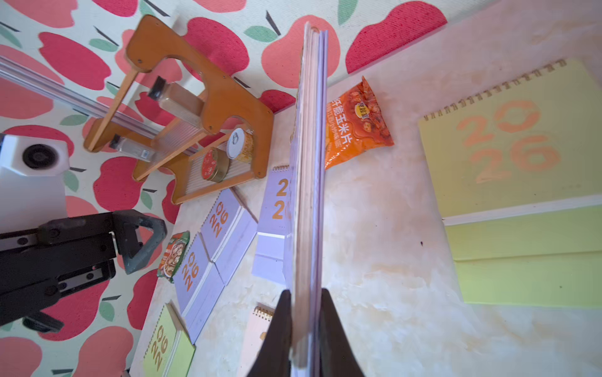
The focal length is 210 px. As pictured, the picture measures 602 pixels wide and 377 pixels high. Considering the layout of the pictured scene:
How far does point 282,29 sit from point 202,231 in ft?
1.722

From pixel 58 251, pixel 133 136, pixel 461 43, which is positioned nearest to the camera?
pixel 58 251

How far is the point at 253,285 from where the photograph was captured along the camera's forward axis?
0.424 meters

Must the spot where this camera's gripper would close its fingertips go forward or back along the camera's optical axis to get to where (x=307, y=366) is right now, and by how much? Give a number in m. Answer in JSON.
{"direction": "back", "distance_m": 0.022}

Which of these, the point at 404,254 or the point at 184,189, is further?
the point at 184,189

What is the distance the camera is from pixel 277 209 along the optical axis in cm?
44.9

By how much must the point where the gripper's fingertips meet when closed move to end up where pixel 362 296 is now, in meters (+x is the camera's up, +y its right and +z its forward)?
(-0.093, 0.081, 0.191)

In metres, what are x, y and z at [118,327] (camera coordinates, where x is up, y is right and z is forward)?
(-0.443, -0.604, 0.693)

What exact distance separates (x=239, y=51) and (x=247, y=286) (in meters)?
0.472

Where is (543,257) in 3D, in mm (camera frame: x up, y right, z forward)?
(-64, 222, 194)

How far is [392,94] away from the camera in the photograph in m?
0.358

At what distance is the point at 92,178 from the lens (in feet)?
2.250

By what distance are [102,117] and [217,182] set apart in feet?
1.526

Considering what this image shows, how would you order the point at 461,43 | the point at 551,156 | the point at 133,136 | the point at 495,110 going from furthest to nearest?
1. the point at 133,136
2. the point at 461,43
3. the point at 495,110
4. the point at 551,156

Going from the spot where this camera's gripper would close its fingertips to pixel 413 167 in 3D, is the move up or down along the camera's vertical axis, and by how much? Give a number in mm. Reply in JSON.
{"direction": "up", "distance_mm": 71}

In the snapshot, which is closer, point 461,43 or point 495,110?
point 495,110

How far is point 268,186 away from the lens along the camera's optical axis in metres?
0.496

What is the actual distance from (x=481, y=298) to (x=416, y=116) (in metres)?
0.229

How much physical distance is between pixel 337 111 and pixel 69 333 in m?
0.936

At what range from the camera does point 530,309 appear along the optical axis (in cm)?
19.1

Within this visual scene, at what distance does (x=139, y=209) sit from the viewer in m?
0.772

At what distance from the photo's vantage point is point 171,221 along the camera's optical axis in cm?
84.9

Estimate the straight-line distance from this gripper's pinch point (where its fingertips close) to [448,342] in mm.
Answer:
221

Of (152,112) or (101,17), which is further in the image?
(152,112)

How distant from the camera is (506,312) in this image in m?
0.199

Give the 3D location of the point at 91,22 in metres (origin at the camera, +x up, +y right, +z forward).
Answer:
(0.322, -0.457, 0.455)

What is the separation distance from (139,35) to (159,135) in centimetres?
41.5
